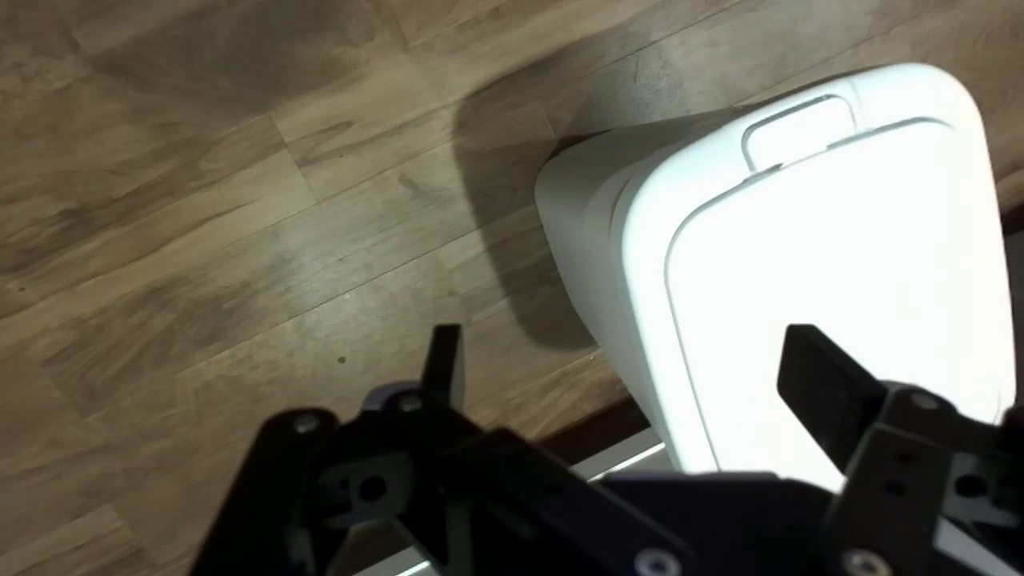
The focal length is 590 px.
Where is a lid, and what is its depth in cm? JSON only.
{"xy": [822, 246], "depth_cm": 44.8}
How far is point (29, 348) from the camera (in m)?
0.925
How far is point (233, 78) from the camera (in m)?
0.882
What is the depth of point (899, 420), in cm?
11.0
